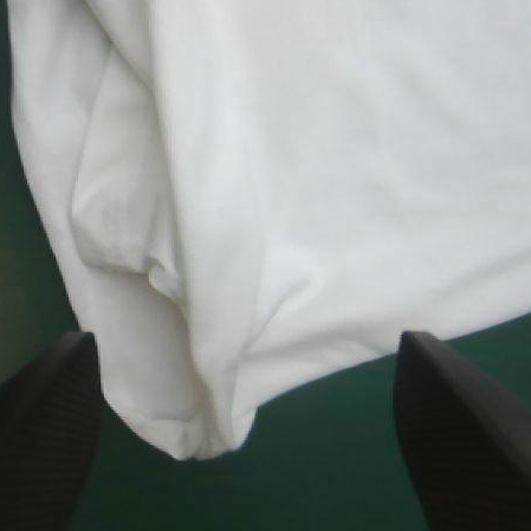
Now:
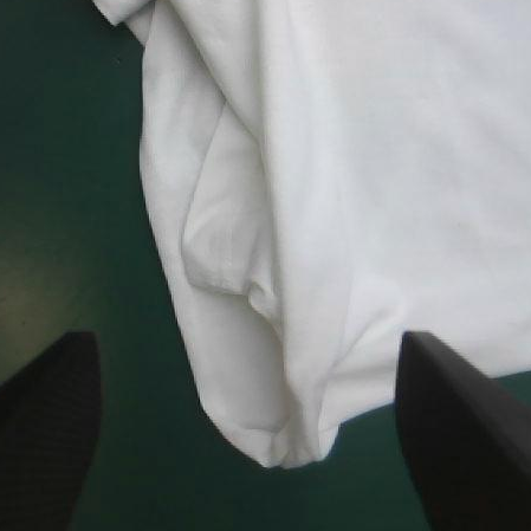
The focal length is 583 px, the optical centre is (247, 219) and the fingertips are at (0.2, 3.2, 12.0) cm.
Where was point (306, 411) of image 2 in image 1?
[218, 398]
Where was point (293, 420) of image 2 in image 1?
[205, 408]
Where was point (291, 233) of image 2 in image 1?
[192, 201]
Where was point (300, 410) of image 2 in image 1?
[211, 398]
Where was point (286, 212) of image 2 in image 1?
[186, 177]
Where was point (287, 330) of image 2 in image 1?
[193, 310]
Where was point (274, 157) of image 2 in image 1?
[169, 113]
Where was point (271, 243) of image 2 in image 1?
[170, 213]
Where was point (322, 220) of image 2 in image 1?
[228, 185]
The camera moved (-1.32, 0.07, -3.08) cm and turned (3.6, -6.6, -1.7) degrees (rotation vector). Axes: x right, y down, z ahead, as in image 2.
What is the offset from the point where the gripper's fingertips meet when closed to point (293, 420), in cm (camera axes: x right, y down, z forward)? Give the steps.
Match in image 1: (205, 408)
Lens distortion: small
Corrected for the turn = (205, 408) rotated by (-3.6, 6.6, 1.7) degrees = (266, 449)
Shift in y = 449 - 420 = 29 px
Pixels from centre = 449 - 219 = 230 px
Depth = (focal length * move down - pixels from centre * move ahead) / shift = (583 * 0.07 - 230 * (-3.08)) / 29 = (40.81 - (-708.4)) / 29 = 749.21 / 29 = 25.8 cm
Right of the camera = (x - centre x) * depth / focal length = (293 - 247) * 25.8 / 583 = 2.0 cm
Down from the camera = (y - centre y) * depth / focal length = (420 - 219) * 25.8 / 583 = 8.9 cm
Offset = (right, down, depth) - fingertips = (2.0, 8.9, 25.8) - (0.2, 3.2, 12.0) = (1.8, 5.7, 13.8) cm
Would closing now pinch that exact spot? no
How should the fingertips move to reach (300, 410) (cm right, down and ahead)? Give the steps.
Match in image 1: (211, 398)
Lens distortion: small
Corrected for the turn = (211, 398) rotated by (-3.6, 6.6, 1.7) degrees = (272, 439)
Shift in y = 439 - 410 = 29 px
Pixels from centre = 439 - 219 = 220 px
Depth = (focal length * move down - pixels from centre * move ahead) / shift = (583 * 0.07 - 220 * (-3.08)) / 29 = (40.81 - (-677.6)) / 29 = 718.41 / 29 = 24.8 cm
Right of the camera = (x - centre x) * depth / focal length = (300 - 247) * 24.8 / 583 = 2.3 cm
Down from the camera = (y - centre y) * depth / focal length = (410 - 219) * 24.8 / 583 = 8.1 cm
Offset = (right, down, depth) - fingertips = (2.3, 8.1, 24.8) - (0.2, 3.2, 12.0) = (2.1, 4.9, 12.8) cm
Would closing now pinch that exact spot? no
